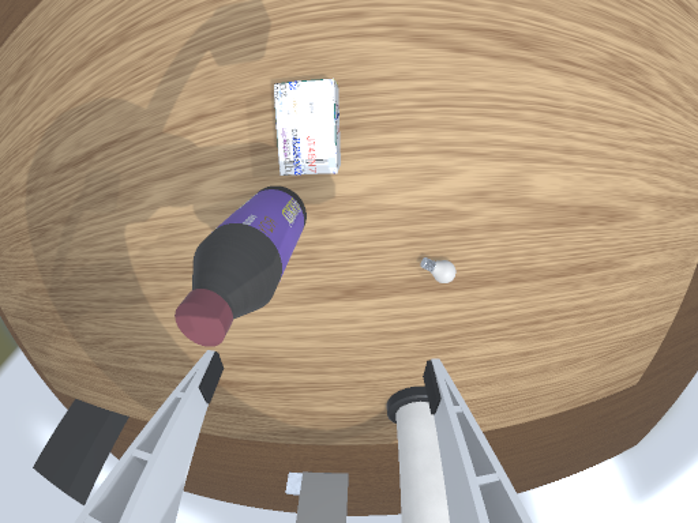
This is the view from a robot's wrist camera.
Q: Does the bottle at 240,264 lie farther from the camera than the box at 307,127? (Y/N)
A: N
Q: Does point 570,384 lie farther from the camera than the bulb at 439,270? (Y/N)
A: Y
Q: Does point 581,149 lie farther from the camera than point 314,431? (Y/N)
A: N
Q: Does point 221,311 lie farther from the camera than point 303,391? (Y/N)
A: N
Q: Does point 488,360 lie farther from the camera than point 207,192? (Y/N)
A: Y
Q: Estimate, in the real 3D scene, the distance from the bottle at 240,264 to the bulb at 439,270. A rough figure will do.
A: 20 centimeters
